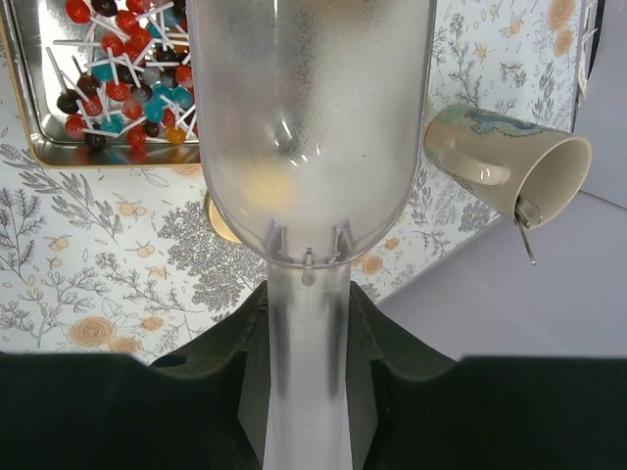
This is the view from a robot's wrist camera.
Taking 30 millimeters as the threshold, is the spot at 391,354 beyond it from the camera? Yep.
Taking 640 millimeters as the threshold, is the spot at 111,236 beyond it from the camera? Nope.
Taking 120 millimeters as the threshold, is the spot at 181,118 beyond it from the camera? Yep.
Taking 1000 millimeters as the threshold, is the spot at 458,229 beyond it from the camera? Nope.
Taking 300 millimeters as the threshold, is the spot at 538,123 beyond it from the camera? Yep.
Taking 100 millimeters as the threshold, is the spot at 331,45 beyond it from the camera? Nope.
